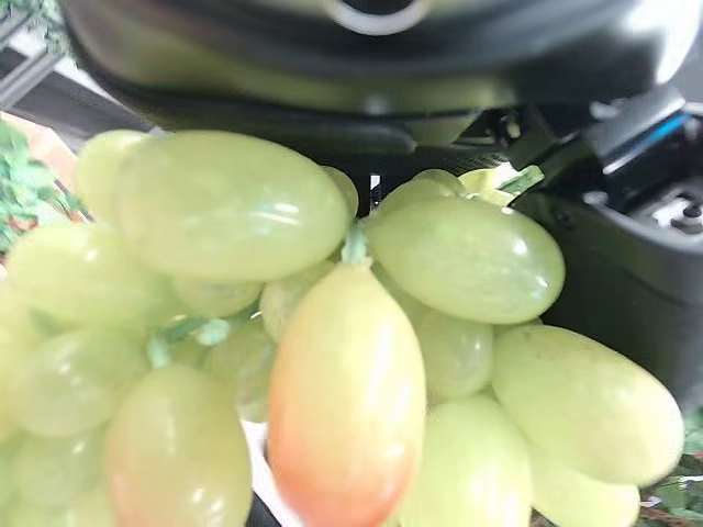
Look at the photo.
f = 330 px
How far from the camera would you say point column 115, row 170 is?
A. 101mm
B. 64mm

B

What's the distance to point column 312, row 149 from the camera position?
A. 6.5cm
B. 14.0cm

A

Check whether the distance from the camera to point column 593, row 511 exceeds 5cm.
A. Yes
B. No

A

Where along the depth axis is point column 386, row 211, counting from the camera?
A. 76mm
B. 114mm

A

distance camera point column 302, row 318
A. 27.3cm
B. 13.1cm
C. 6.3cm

C

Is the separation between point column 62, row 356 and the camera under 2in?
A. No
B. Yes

A

